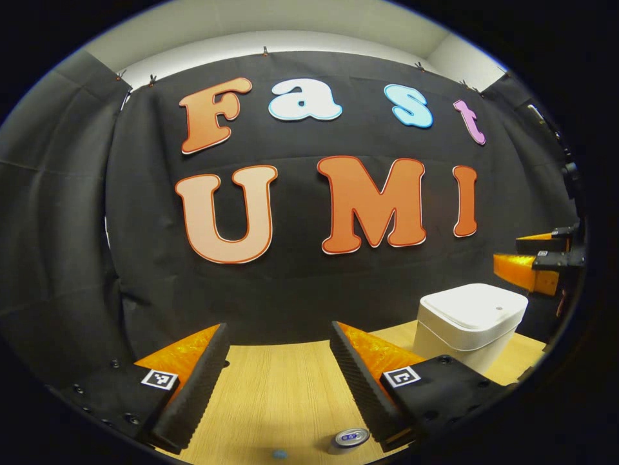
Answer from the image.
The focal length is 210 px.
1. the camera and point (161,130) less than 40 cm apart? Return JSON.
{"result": false}
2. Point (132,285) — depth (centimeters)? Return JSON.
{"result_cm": 44.0}
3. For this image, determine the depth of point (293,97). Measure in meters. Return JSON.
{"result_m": 0.519}
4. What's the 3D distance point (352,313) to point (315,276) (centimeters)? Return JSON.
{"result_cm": 18.4}
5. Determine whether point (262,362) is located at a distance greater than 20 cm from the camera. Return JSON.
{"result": true}
